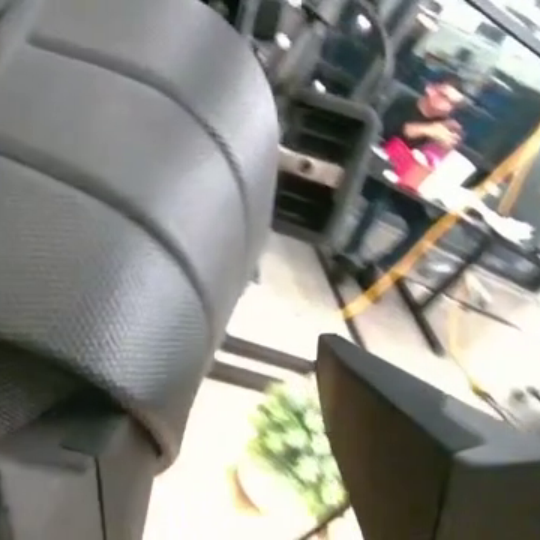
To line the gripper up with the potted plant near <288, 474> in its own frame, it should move 67 millimetres to the right and 275 millimetres down.
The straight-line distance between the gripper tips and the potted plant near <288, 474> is 382 millimetres.
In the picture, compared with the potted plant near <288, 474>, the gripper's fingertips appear higher.
